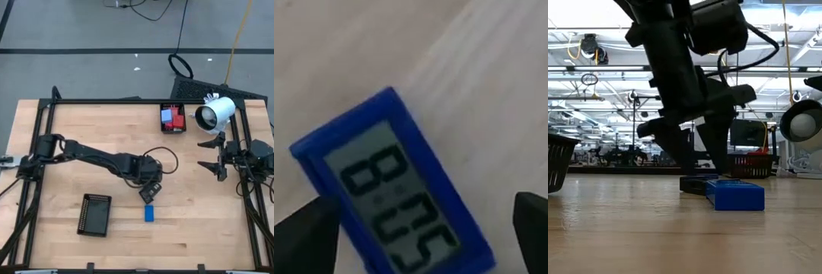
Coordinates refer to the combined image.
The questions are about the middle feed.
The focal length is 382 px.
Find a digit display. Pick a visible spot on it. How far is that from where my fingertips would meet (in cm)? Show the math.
Where the fingertips would meet: pixel (424, 206), depth ~ 11.0 cm
Digit display: pixel (394, 202), depth ~ 11.2 cm
Ahead = object depth - fingertip depth = 11.2 - 11.0 = 0.2 cm
Right of the fingertips ~ -0.8 cm
Down from the fingertips ~ -0.1 cm
Total distance = sqrt(ahead**2 + right**2 + down**2) = sqrt(0.2**2 + (-0.8)**2 + (-0.1)**2) = 0.8 cm
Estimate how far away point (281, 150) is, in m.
0.12
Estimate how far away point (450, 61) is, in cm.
12.3
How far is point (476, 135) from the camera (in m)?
0.12
